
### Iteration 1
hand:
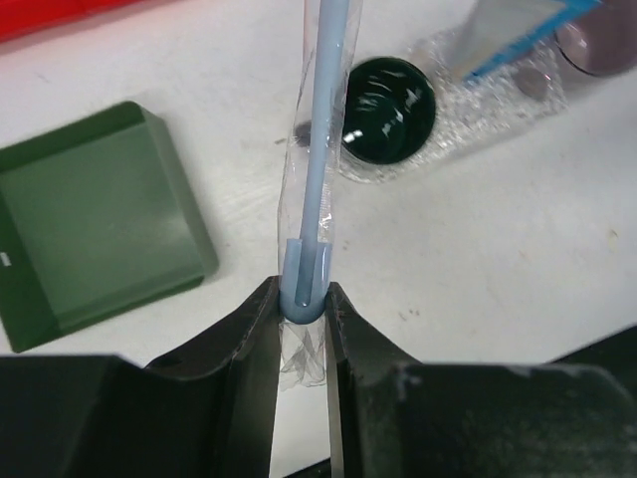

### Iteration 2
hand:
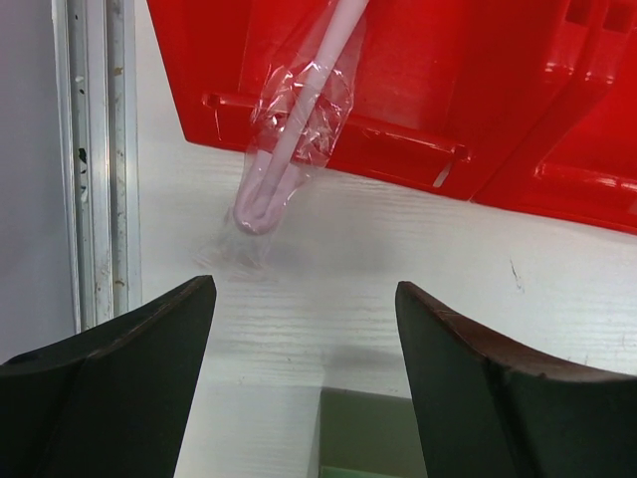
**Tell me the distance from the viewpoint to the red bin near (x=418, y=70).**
7.0 inches.

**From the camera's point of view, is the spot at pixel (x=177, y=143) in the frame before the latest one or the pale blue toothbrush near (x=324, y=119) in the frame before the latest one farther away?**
The spot at pixel (x=177, y=143) in the frame before the latest one.

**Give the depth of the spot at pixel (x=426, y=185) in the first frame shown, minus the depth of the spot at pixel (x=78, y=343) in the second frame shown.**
13.1 inches.

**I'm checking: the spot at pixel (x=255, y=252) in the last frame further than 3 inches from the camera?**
Yes.

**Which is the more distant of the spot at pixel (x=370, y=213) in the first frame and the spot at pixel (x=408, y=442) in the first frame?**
The spot at pixel (x=370, y=213) in the first frame.

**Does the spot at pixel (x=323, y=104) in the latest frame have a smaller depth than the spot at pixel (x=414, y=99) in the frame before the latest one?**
Yes.

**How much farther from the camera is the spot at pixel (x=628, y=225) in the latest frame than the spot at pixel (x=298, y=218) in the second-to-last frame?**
1.2 inches.

